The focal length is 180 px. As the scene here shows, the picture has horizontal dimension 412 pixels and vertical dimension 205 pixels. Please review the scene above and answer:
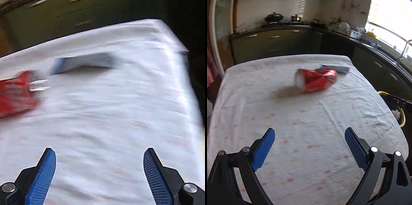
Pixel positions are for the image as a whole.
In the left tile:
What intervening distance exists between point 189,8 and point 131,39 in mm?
787

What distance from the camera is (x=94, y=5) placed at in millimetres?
1351

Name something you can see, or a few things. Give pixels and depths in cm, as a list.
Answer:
- packet (83, 62): 32.3 cm
- can (8, 98): 24.7 cm

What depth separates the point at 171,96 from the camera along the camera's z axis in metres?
0.24

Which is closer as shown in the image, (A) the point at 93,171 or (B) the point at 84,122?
(A) the point at 93,171

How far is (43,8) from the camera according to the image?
1309 millimetres

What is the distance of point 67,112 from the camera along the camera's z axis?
0.26 m

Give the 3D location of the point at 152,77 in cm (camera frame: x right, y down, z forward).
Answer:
(7.7, -3.9, 27.8)

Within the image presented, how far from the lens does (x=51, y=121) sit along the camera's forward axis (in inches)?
10.12

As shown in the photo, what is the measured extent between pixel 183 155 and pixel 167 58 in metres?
0.19

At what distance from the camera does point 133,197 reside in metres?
0.16

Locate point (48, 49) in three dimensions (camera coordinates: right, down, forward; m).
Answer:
(-0.127, -0.126, 0.409)

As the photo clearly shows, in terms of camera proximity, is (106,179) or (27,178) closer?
(27,178)

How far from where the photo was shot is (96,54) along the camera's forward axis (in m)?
0.31

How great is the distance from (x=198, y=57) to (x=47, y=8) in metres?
1.19

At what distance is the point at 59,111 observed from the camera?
0.27 m

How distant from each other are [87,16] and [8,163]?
56.18 inches

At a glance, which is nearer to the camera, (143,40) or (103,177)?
(103,177)
